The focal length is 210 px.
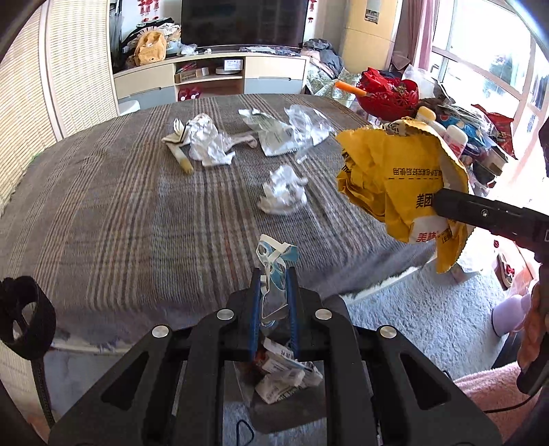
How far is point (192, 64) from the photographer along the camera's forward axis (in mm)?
1145

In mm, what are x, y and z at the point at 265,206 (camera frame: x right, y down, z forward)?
(-10, -15, 218)

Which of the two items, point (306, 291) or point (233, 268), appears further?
point (233, 268)

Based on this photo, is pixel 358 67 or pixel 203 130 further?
pixel 358 67

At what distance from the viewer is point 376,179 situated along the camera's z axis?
118mm

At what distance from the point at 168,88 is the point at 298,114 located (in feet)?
4.54

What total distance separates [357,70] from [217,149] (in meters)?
1.85

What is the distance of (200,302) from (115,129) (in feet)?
1.53

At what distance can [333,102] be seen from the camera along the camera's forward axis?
0.53 metres

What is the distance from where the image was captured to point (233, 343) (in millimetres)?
67

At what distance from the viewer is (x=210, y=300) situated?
161 millimetres

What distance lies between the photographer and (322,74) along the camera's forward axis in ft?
4.69

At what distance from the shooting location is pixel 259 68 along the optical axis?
121.9cm

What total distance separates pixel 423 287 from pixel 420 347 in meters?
0.22

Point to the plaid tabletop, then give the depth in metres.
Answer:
(137,213), 0.202 metres

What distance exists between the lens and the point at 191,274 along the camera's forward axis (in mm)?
164

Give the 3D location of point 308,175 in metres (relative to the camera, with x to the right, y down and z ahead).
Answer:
(0.045, -0.060, 0.271)

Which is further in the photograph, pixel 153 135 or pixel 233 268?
pixel 153 135

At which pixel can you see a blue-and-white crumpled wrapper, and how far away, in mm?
(275, 256), 126 mm
